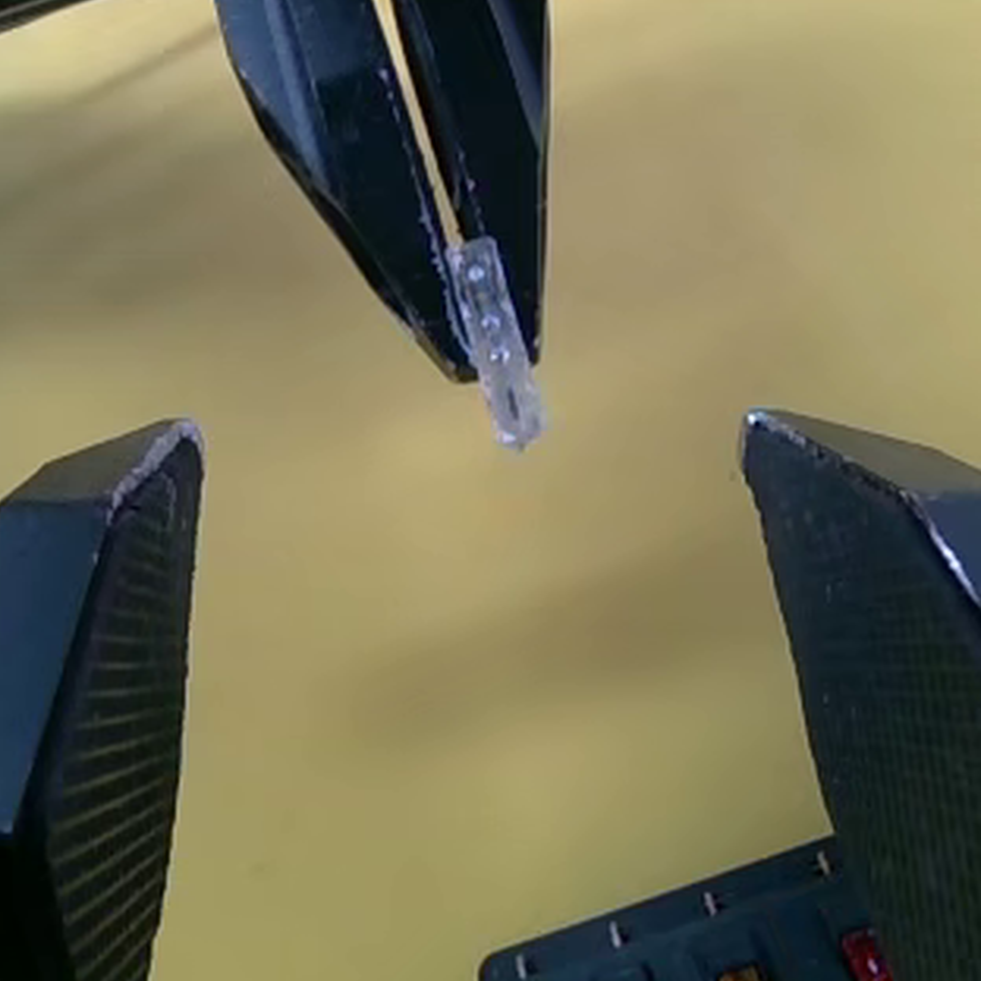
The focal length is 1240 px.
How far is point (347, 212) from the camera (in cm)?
11.9
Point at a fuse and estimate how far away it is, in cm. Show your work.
Location: (504, 372)
Opposite edges: (464, 243), (525, 445)
Apparent size = sqrt((525 - 464)^2 + (445 - 243)^2) = 211 px
Physical size: about 2.0 cm
Depth = focal length * physical size / apparent size = 1240 * 2.0 / 211 = 11.8 cm
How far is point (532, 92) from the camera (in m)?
0.124
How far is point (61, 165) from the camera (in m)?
0.344
